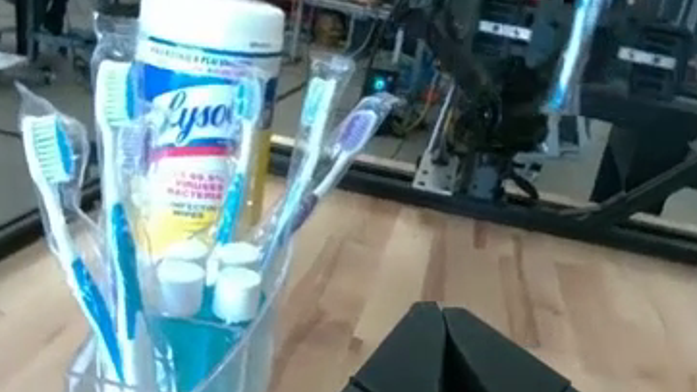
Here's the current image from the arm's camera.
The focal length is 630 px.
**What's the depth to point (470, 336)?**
About 9.0 centimetres.

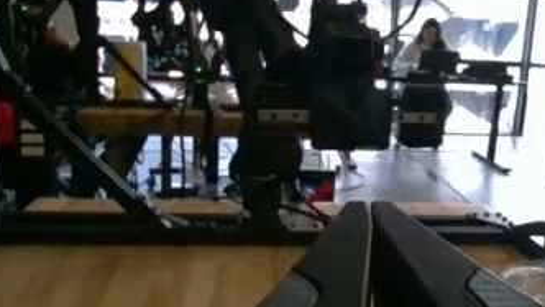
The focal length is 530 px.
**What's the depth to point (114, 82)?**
About 188.5 centimetres.

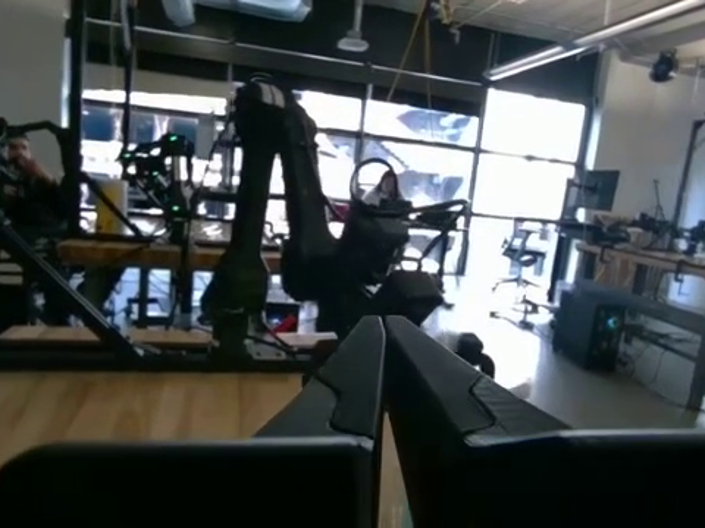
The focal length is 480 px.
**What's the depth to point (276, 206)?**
About 69.7 centimetres.

